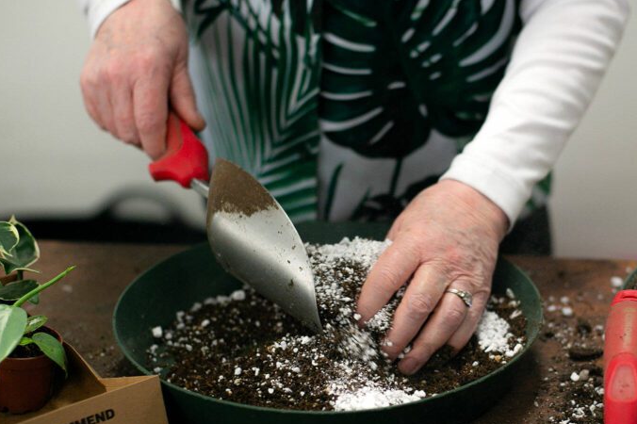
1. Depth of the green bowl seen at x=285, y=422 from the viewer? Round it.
The green bowl seen at x=285, y=422 is at a depth of 85 centimetres.
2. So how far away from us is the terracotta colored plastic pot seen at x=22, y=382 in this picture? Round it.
In camera coordinates, the terracotta colored plastic pot seen at x=22, y=382 has a depth of 86 centimetres.
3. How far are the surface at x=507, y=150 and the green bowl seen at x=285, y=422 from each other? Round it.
The distance from the surface at x=507, y=150 to the green bowl seen at x=285, y=422 is 34 centimetres.
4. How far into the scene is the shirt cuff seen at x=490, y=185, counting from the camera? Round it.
The estimated depth of the shirt cuff seen at x=490, y=185 from the camera is 101 centimetres.
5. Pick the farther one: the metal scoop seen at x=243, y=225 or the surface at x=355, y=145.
Of the metal scoop seen at x=243, y=225 and the surface at x=355, y=145, the one farther from the camera is the surface at x=355, y=145.
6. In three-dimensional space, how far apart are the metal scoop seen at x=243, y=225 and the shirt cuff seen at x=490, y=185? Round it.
The shirt cuff seen at x=490, y=185 lies at a distance from the metal scoop seen at x=243, y=225 of about 22 centimetres.
